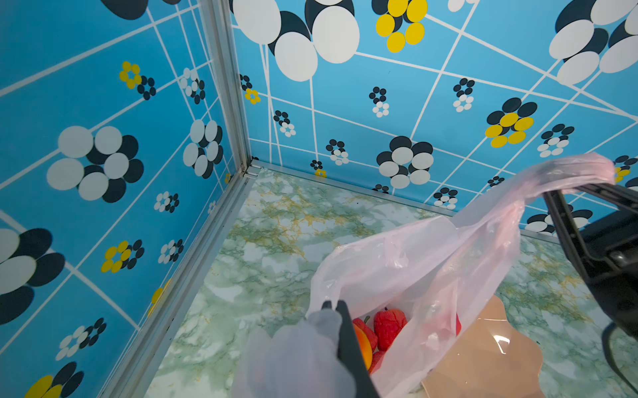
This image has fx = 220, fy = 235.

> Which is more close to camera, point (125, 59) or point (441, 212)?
Going with point (125, 59).
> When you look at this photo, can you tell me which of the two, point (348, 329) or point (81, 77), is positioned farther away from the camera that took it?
Point (81, 77) lies farther out.
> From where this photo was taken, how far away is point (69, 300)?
29.2 cm or so.
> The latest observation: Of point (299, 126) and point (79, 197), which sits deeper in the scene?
Point (299, 126) sits farther back.
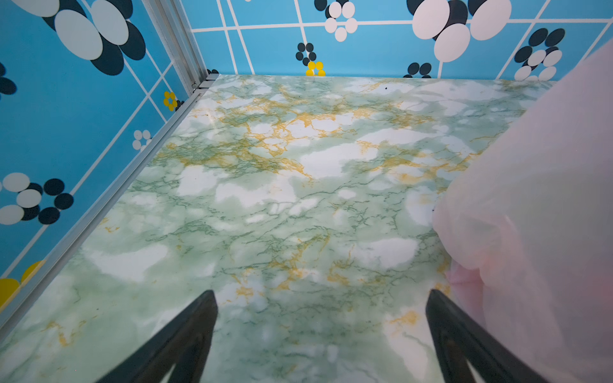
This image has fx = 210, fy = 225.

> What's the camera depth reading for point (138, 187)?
That's 23.1 cm.
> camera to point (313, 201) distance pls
Depth: 21.4 cm.
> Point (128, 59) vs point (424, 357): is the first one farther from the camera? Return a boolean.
True
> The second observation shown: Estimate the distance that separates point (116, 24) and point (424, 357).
Around 48.3 cm, point to point.
